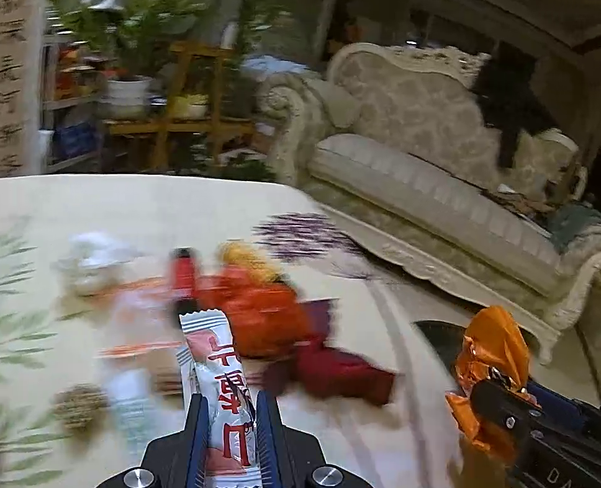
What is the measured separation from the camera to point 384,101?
6.724 feet

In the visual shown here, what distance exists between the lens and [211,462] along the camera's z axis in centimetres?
9.7

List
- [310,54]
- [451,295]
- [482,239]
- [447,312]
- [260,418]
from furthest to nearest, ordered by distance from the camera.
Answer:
[310,54] → [451,295] → [447,312] → [482,239] → [260,418]

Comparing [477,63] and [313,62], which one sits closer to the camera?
[477,63]

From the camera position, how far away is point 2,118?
731 millimetres

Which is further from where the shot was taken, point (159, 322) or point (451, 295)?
point (451, 295)

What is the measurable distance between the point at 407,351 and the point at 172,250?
0.673 ft

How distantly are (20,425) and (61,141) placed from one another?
1.360m

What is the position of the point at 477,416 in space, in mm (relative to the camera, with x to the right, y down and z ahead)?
(100, 86, 175)

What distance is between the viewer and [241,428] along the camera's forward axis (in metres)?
0.106

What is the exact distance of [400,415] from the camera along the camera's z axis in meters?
0.220

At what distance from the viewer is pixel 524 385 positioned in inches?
6.92

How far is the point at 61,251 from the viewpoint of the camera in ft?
0.857

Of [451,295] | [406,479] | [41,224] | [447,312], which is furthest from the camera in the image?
[451,295]

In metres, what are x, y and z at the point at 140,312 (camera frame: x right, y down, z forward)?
(-0.091, 0.038, 0.201)

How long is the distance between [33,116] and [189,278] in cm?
94.6

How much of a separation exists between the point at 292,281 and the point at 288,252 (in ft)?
0.149

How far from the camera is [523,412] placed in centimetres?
14.3

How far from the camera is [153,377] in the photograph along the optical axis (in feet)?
0.603

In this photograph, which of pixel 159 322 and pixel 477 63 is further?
pixel 477 63

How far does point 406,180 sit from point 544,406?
144.2 cm

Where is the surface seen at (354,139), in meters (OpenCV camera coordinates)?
(0.255, -0.476, 1.683)

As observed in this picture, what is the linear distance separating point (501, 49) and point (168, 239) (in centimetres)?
601.0
